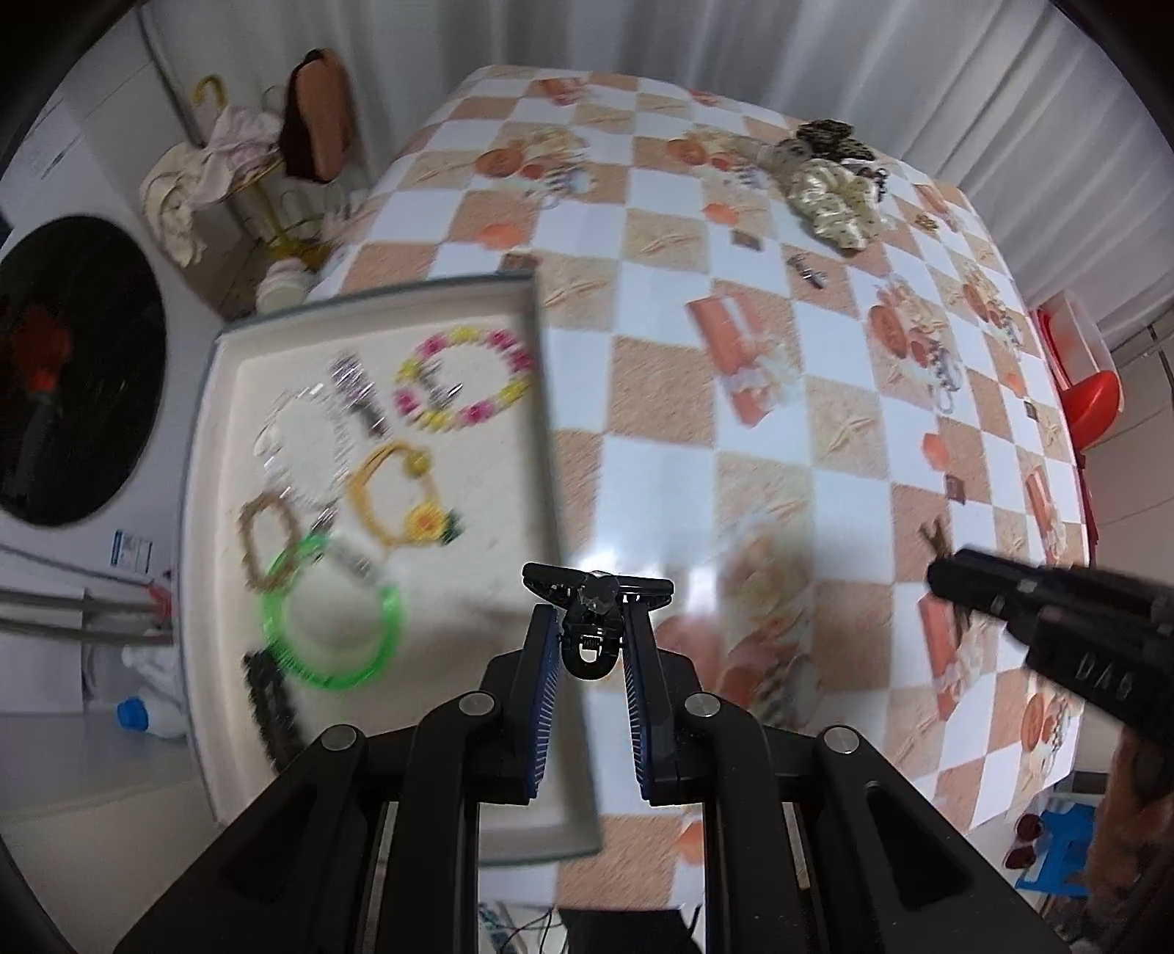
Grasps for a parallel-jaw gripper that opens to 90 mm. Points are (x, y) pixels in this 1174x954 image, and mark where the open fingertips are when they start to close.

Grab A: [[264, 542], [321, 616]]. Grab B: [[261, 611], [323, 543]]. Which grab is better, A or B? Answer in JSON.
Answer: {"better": "A", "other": "finger_hits_object"}

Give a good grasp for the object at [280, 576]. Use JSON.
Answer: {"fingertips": [[281, 543], [321, 587]]}

